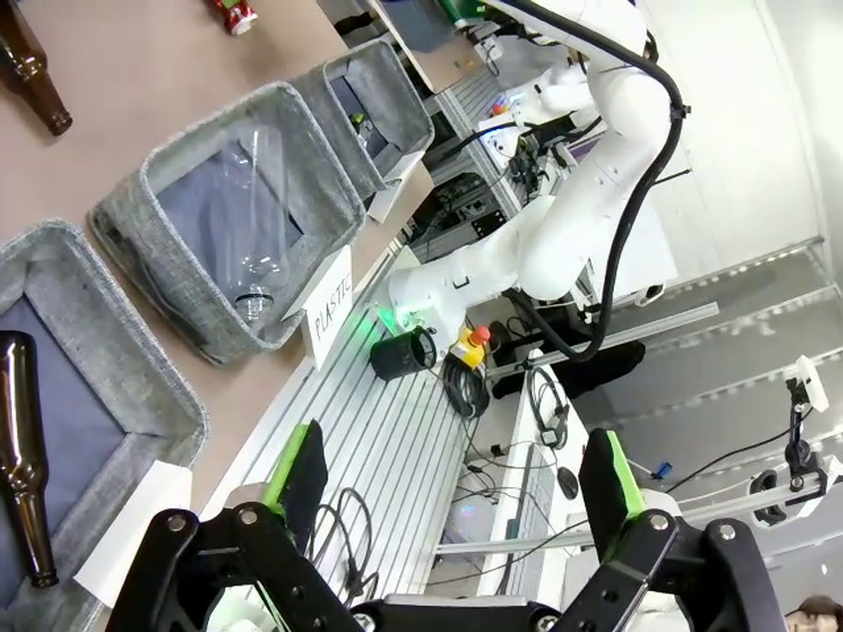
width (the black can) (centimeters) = 7.3
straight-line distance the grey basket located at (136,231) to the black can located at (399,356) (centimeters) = 59.0
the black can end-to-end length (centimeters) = 12.5
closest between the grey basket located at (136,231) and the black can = grey basket
